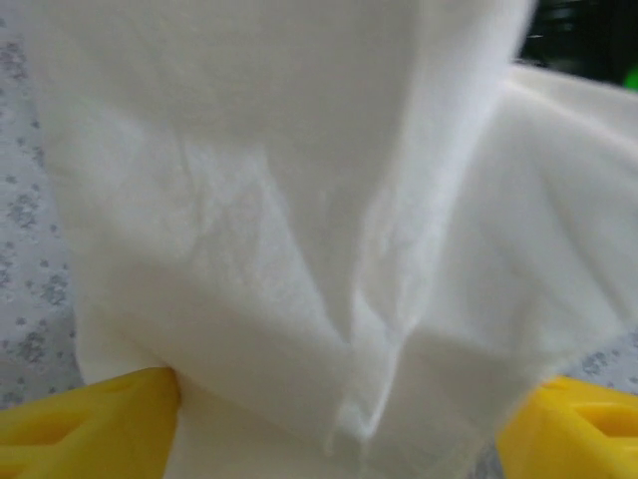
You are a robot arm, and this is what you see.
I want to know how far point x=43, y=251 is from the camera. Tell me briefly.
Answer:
Estimated at 58.1 centimeters.
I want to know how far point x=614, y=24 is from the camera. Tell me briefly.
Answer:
Estimated at 19.6 centimeters.
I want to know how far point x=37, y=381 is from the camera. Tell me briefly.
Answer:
Estimated at 59.0 centimeters.
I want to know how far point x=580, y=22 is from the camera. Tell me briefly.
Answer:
Estimated at 20.1 centimeters.
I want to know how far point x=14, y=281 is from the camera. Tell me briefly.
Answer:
Estimated at 54.9 centimeters.
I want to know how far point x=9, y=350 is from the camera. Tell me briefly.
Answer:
Estimated at 55.1 centimeters.
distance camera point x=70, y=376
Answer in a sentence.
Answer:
That's 63.6 centimeters.
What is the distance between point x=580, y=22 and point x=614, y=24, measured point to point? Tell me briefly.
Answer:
Roughly 1.5 centimeters.
